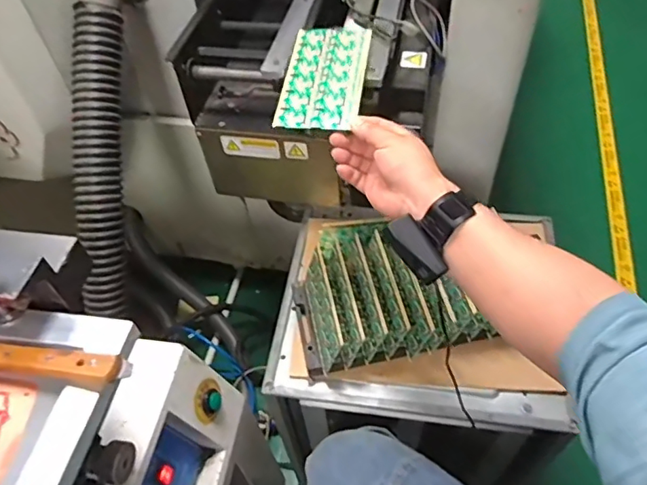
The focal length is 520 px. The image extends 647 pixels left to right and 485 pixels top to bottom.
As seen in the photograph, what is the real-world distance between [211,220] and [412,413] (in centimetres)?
80.8

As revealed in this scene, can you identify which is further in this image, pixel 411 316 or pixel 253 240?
pixel 253 240

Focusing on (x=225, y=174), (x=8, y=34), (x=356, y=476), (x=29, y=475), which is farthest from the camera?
(x=225, y=174)

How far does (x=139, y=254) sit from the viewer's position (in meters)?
1.411

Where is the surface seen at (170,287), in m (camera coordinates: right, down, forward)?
(-0.423, 0.125, 1.442)

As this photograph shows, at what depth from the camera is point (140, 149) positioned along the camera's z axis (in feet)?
3.983

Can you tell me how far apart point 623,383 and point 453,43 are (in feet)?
2.078

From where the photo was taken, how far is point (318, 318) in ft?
2.662

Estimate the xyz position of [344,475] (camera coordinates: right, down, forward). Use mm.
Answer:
(28, 311, 694)

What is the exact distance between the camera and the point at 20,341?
0.427m

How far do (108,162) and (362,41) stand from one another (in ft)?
1.525

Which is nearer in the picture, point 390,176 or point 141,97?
point 390,176

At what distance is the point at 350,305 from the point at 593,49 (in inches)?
84.95

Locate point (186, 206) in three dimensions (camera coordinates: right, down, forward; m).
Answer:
(-0.358, -0.093, 1.357)

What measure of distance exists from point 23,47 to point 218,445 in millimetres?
660

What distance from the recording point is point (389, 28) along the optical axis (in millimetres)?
722

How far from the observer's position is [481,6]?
791mm

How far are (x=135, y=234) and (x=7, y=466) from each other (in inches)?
42.61

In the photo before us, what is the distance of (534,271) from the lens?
47.0 cm

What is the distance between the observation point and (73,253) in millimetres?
458

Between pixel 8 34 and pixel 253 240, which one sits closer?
pixel 8 34

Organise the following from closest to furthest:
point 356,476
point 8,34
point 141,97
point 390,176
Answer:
point 390,176 → point 356,476 → point 8,34 → point 141,97

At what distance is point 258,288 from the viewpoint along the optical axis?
63.60 inches
